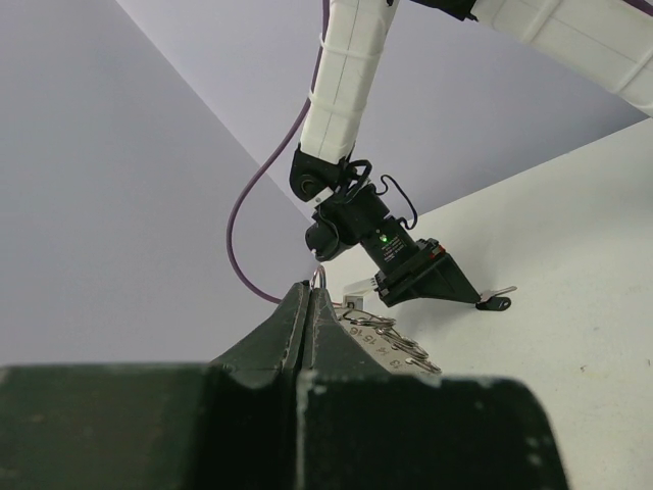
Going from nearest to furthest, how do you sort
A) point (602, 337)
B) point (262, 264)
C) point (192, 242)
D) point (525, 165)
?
1. point (602, 337)
2. point (525, 165)
3. point (192, 242)
4. point (262, 264)

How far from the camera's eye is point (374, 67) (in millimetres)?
391

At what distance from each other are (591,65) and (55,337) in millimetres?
743

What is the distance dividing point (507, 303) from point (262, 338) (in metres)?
0.464

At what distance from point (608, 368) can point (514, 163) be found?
0.488 meters

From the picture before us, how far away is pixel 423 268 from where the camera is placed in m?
0.492

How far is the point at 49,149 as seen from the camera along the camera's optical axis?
0.666 m

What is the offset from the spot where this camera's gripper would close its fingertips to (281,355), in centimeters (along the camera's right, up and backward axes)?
(-0.4, -0.5, 6.6)

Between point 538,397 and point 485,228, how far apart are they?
0.329 m

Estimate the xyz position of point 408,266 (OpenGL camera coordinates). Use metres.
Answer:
(0.103, -0.021, -0.490)

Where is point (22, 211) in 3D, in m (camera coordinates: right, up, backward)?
(-0.467, 0.058, -0.614)

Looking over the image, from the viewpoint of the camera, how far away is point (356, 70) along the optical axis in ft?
1.272

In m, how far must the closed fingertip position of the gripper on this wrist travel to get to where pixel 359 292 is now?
0.367

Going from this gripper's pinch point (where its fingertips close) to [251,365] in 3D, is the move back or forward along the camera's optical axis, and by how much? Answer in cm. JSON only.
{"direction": "back", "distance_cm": 7.3}

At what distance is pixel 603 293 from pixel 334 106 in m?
0.340

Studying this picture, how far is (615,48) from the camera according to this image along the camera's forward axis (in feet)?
1.040

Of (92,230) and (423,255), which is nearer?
(423,255)

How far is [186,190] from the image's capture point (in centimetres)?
83.4

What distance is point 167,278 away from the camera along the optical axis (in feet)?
2.470

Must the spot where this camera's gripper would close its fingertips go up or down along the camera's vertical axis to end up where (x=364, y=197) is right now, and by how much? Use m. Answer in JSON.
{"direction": "up", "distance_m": 0.081}

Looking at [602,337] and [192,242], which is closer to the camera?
[602,337]

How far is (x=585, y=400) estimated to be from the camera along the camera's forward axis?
1.134ft

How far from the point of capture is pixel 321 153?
450 millimetres

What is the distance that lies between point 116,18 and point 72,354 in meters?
0.683

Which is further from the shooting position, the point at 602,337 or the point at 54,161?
the point at 54,161

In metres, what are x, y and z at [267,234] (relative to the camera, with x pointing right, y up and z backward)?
(-0.135, 0.036, -0.958)

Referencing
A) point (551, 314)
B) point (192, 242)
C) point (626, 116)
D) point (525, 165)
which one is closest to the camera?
point (551, 314)
